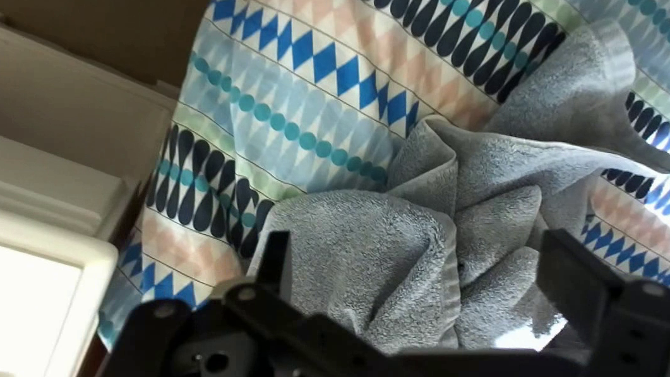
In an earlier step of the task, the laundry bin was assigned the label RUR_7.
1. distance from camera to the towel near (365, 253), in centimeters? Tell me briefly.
The depth is 43.7 centimetres.
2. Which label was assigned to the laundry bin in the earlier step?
The label RUR_7.
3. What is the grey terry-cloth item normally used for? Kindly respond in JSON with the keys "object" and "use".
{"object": "towel", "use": "drying the body, hands or other wet surfaces"}
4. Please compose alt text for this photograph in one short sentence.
A rumpled grey towel rests on brightly patterned fabric in front of a black gripper.
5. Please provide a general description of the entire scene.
A crumpled grey towel lies on a fabric printed with rows of colourful geometric shapes, including diamonds, dots and elongated drops. Parts of a black gripper are visible along the bottom of the view. White objects or furniture parts appear at the left, beside a dark brown area in the upper left corner.
